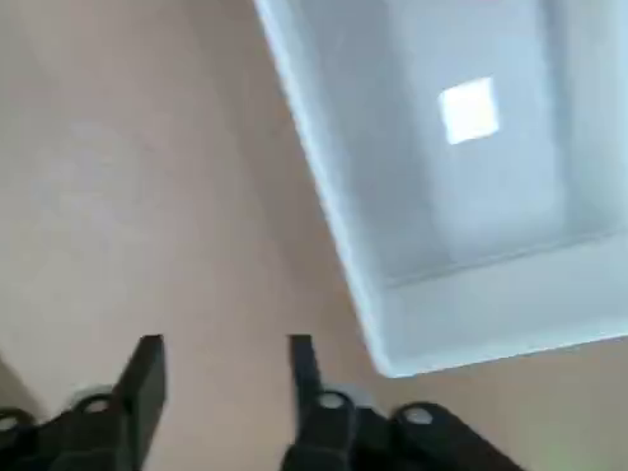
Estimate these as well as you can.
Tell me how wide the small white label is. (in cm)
Approx. 4.2 centimeters.
